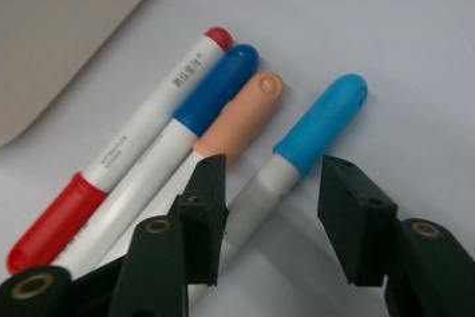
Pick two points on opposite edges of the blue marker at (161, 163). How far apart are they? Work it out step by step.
Actual size ~ 1.4 cm
Edge pixels: (145, 150), (172, 172)
Apparent size = sqrt((172 - 145)**2 + (172 - 150)**2) = 35 px
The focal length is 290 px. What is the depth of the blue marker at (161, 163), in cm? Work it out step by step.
Depth = focal length * actual size / apparent size = 290 * 1.4 / 35 = 11.6 cm
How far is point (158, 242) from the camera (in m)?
0.063
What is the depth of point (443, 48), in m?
0.128
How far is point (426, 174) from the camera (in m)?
0.115
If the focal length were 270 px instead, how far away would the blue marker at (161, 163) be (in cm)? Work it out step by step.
Depth = focal length * actual size / apparent size = 270 * 1.4 / 35 = 10.8 cm
